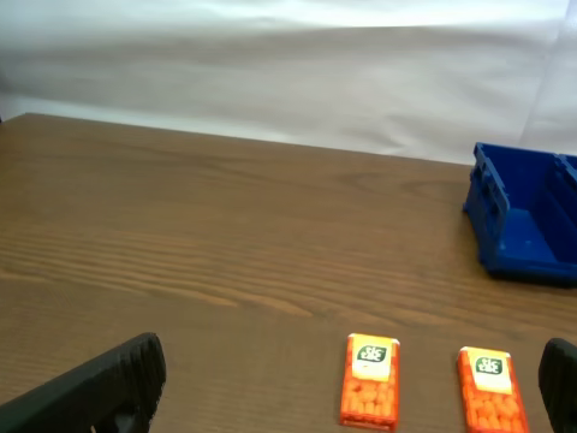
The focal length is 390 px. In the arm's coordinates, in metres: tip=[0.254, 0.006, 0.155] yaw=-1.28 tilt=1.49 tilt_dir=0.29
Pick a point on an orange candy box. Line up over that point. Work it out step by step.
Orange candy box: at (479, 373)
Where the gripper would land: below the image
Error right in the image: about 0.104 m
Error up in the image: about 0.119 m
Image right, in the arm's axes = (cos(yaw), sin(yaw)) = (cos(-1.28), sin(-1.28)) = (0.287, -0.958)
Image up, in the arm's axes = (-sin(yaw), cos(yaw)) = (0.958, 0.287)
Move = error right * image right + error up * image up = 0.104 * (0.287, -0.958) + 0.119 * (0.958, 0.287) = (0.144, -0.065) m
Goal = tip + move = (0.254, 0.006) + (0.144, -0.065) = (0.398, -0.059) m
Distance to move = sqrt(0.144^2 + (-0.065)^2) = 0.158 m
Lined up before the move (within 0.02 m)? 0.158 >= 0.02, so no
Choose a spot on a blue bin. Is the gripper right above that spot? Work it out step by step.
Blue bin: at (542, 218)
Where the gripper would land: below the image
Error right in the image: about 0.226 m
Error up in the image: about 0.340 m
Image right, in the arm's axes = (cos(yaw), sin(yaw)) = (cos(-1.28), sin(-1.28)) = (0.287, -0.958)
Image up, in the arm's axes = (-sin(yaw), cos(yaw)) = (0.958, 0.287)
Move = error right * image right + error up * image up = 0.226 * (0.287, -0.958) + 0.340 * (0.958, 0.287) = (0.391, -0.119) m
Goal = tip + move = (0.254, 0.006) + (0.391, -0.119) = (0.645, -0.113) m
Distance to move = sqrt(0.391^2 + (-0.119)^2) = 0.409 m
Lined up (within 0.02 m)? 0.409 >= 0.02, so no
